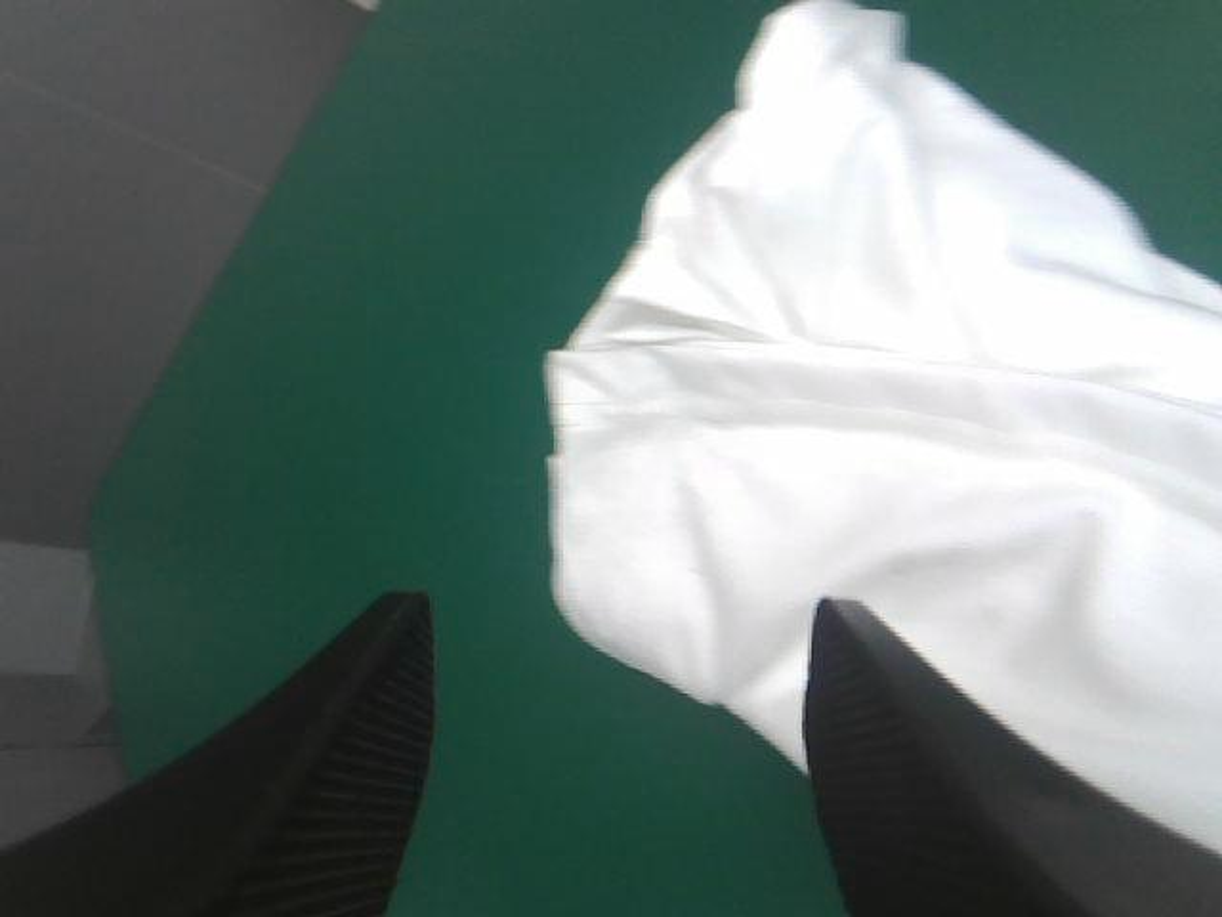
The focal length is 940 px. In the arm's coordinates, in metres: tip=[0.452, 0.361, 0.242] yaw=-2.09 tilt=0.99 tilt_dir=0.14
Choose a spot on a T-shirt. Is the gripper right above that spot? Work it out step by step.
T-shirt: pixel (917, 423)
Spot straight below the gripper: (1029, 719)
Gap right in the image ~ -0.017 m
Gap up in the image ~ 0.077 m
Image right, in the arm's axes = (cos(yaw), sin(yaw)) = (cos(-2.09), sin(-2.09)) = (-0.496, -0.868)
Image up, in the arm's axes = (-sin(yaw), cos(yaw)) = (0.868, -0.496)
Move = gap right * image right + gap up * image up = -0.017 * (-0.496, -0.868) + 0.077 * (0.868, -0.496) = (0.075, -0.023) m
Target = tip + move = (0.452, 0.361) + (0.075, -0.023) = (0.527, 0.338) m
Distance to move = sqrt(0.075**2 + (-0.023)**2) = 0.078 m
Lined up (within 0.02 m)? 0.078 >= 0.02, so no
